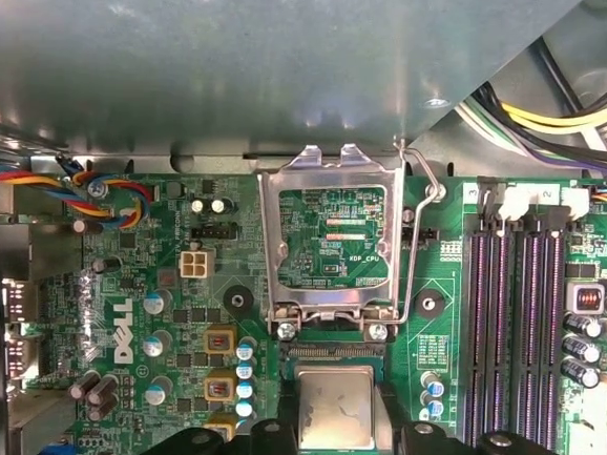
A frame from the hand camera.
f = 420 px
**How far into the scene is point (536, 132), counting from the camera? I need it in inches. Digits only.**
6.4

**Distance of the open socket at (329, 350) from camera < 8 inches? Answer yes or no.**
yes

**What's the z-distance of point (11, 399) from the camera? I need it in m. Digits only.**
0.152

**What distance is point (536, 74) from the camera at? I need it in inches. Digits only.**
6.7

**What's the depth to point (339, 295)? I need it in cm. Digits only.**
15.8

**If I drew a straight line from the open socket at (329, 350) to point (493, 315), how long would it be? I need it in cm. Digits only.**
6.4

